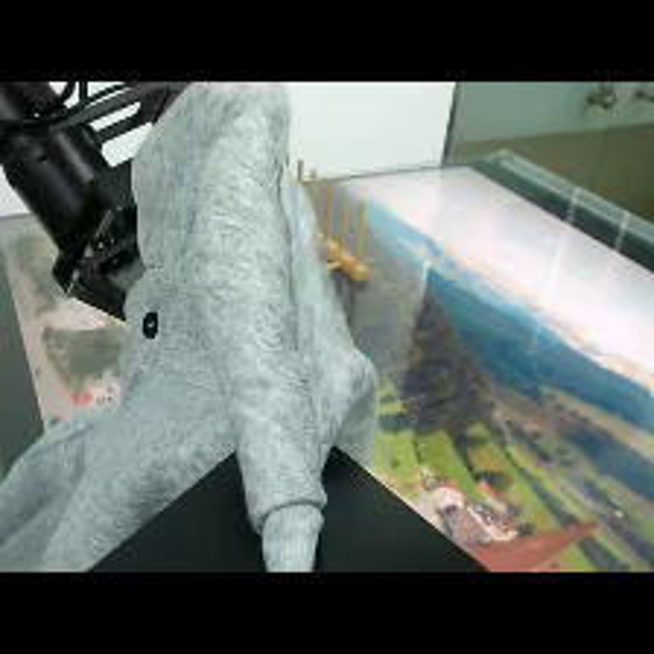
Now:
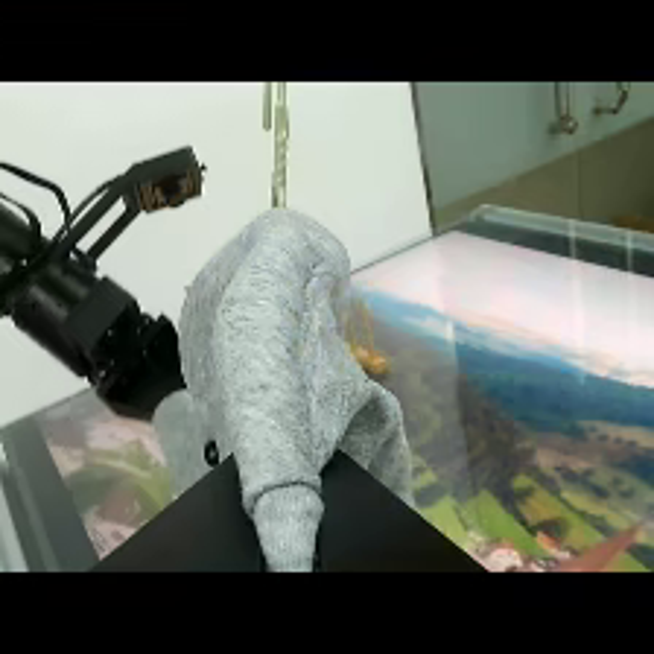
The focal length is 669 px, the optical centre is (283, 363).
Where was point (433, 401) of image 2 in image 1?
[406, 328]
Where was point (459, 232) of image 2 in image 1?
[472, 169]
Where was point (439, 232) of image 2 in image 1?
[451, 163]
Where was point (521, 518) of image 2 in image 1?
[468, 462]
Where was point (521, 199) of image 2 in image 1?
[531, 155]
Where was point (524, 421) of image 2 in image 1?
[489, 372]
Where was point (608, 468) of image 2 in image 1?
[557, 436]
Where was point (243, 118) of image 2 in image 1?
out of view
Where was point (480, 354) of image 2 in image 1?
[462, 295]
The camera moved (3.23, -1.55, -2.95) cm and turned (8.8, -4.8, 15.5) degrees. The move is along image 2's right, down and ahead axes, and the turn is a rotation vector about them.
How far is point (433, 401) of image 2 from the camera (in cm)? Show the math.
Match in image 1: (406, 328)
Lens distortion: small
Without the rotation = (406, 328) rotated by (-8.8, 4.8, -15.5) degrees = (464, 390)
Shift in x = 464 - 433 = 31 px
Pixels from centre = 464 - 283 = 181 px
Depth = (focal length * move right - pixels from centre * move ahead) / shift = (669 * 3.23 - 181 * (-2.95)) / 31 = (2160.87 - (-533.95)) / 31 = 2694.82 / 31 = 86.9 cm
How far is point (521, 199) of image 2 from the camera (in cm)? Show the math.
Match in image 1: (531, 155)
Lens distortion: small
Without the rotation = (531, 155) rotated by (-8.8, 4.8, -15.5) degrees = (533, 193)
Shift in x = 533 - 521 = 12 px
Pixels from centre = 533 - 283 = 250 px
Depth = (focal length * move right - pixels from centre * move ahead) / shift = (669 * 3.23 - 250 * (-2.95)) / 12 = (2160.87 - (-737.5)) / 12 = 2898.37 / 12 = 241.5 cm
